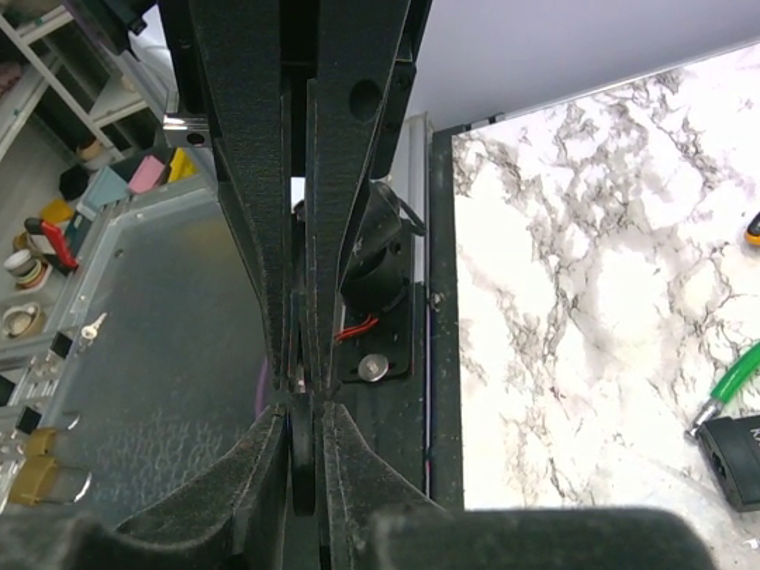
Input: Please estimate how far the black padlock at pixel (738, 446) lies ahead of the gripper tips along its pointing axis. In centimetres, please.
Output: The black padlock at pixel (738, 446): 8.6 centimetres.
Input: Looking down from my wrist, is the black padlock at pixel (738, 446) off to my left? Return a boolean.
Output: False
